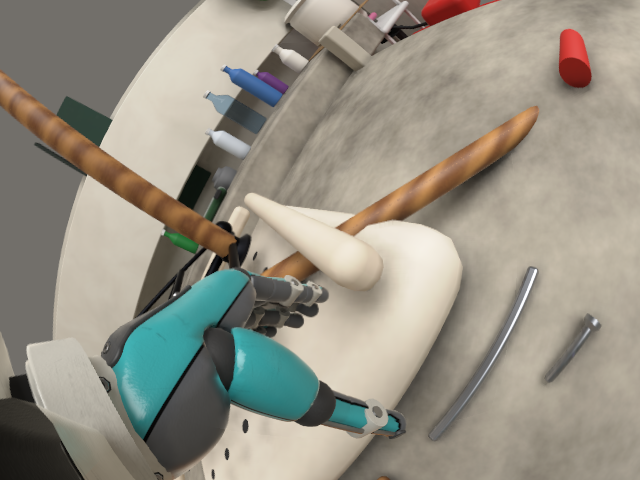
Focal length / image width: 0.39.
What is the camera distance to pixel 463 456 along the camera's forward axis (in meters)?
0.164

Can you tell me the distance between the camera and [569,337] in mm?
142

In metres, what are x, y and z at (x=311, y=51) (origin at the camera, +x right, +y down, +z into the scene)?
(-0.067, -1.495, 1.609)

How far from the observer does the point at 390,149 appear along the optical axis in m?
0.527

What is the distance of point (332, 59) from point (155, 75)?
3.247 ft

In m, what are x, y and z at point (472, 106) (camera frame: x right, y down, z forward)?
(0.284, -0.248, 0.363)

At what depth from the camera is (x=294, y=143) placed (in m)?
1.066

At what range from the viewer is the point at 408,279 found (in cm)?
22.9

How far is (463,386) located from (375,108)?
0.729 metres

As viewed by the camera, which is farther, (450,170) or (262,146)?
(262,146)

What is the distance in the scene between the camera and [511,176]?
0.264m

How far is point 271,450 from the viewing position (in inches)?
9.57

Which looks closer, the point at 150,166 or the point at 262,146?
the point at 262,146

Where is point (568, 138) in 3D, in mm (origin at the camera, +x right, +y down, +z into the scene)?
(326, -133, 195)

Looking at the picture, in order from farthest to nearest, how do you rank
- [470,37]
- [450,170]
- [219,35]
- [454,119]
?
[219,35]
[470,37]
[454,119]
[450,170]

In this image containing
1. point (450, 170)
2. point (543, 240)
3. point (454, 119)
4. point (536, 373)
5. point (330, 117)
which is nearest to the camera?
point (536, 373)

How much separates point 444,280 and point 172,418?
0.245 metres

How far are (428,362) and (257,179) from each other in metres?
0.967

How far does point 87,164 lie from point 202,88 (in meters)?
1.161

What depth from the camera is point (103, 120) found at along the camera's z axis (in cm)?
109.4

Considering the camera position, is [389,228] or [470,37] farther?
[470,37]

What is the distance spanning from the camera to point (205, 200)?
1.612m

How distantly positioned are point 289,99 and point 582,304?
1178 mm
